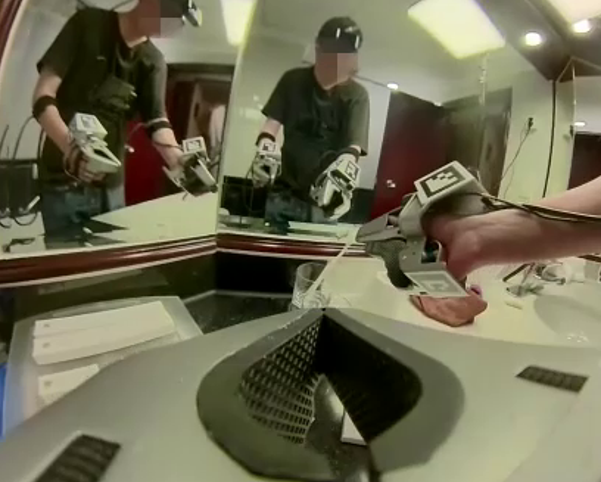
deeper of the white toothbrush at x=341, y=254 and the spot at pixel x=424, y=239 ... white toothbrush at x=341, y=254
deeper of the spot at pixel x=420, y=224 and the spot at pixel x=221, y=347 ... spot at pixel x=420, y=224
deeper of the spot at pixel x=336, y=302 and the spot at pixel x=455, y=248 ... spot at pixel x=336, y=302
